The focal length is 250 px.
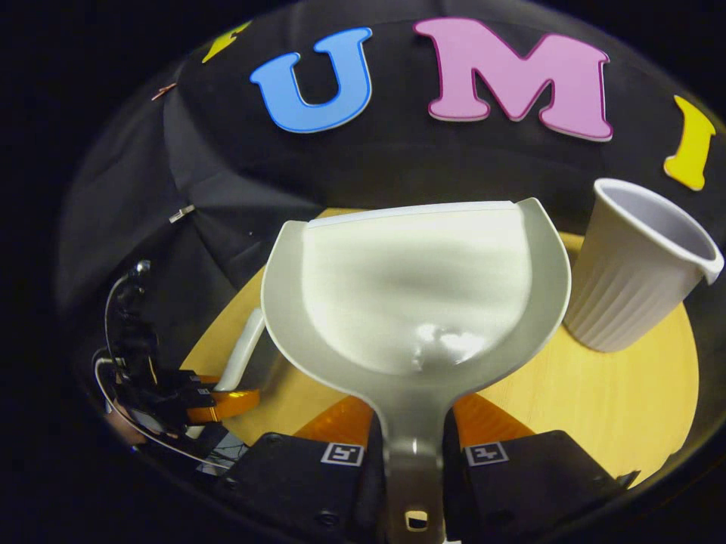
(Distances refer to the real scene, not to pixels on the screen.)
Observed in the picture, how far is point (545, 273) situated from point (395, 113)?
310 millimetres

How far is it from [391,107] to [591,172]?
0.30 metres

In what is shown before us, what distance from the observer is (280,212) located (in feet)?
2.00

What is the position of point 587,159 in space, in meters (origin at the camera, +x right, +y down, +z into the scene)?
(0.285, -0.181, 0.181)

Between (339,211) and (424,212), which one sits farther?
(339,211)

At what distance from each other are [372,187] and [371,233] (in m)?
0.28

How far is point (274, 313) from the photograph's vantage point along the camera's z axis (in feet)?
0.50

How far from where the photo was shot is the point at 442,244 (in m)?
0.16

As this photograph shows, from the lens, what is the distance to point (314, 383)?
32.0 centimetres

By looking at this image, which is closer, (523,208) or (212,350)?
(523,208)

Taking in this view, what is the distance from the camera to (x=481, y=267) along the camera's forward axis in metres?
0.14

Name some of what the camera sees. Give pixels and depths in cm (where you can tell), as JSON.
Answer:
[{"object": "broom", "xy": [241, 356]}, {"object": "white dustpan", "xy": [419, 294], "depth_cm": 15.3}, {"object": "white ribbed garbage bin", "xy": [630, 265]}, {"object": "cable", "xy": [106, 319]}]

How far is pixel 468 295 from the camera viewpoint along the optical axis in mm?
142

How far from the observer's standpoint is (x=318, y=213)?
56.5 cm

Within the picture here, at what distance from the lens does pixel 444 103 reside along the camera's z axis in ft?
0.76

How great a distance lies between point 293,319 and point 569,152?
383 mm

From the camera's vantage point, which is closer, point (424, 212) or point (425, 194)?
point (424, 212)

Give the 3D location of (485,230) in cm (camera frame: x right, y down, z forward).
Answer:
(8.3, -3.3, 14.9)
